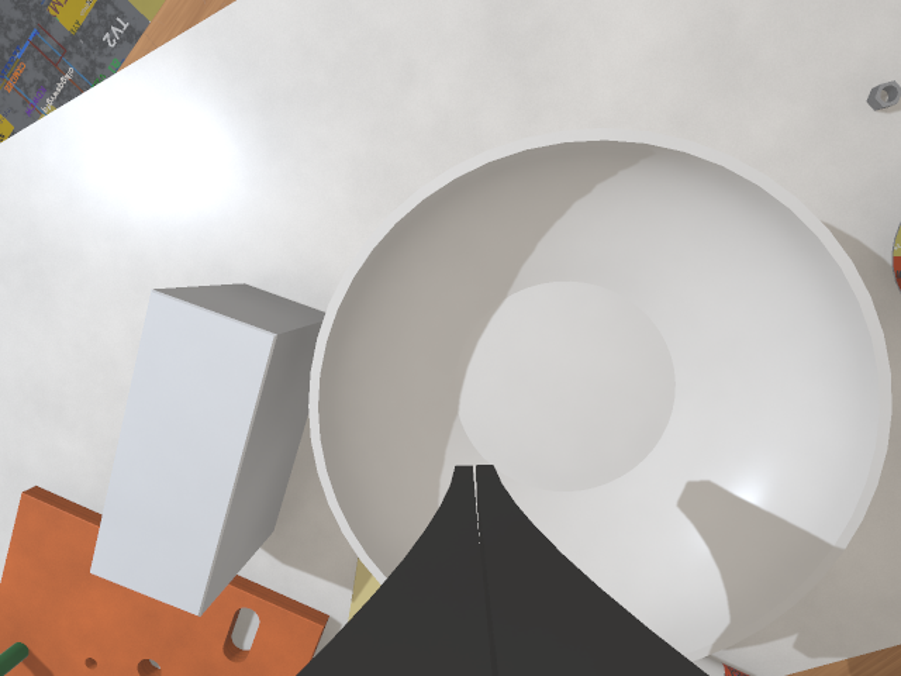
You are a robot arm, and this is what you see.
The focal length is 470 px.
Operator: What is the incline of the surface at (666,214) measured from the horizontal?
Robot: 41°.
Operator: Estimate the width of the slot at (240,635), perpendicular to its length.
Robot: 0.016 m.
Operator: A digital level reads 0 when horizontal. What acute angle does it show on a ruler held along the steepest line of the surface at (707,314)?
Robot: 31°.
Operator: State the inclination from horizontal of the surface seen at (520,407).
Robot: 0°.
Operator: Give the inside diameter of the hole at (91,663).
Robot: 0.008 m.
